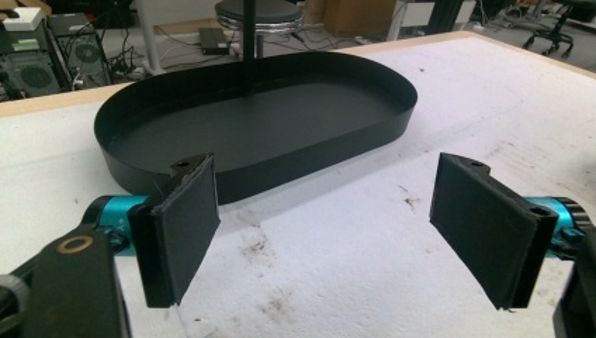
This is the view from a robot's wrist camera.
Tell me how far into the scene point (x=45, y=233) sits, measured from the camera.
about 18.3 centimeters
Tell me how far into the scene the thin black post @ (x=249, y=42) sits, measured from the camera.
about 30.1 centimeters
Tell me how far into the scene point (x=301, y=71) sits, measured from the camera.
about 36.7 centimeters
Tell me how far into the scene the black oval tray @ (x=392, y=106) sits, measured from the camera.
about 33.7 centimeters
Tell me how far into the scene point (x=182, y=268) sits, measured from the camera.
about 7.7 centimeters
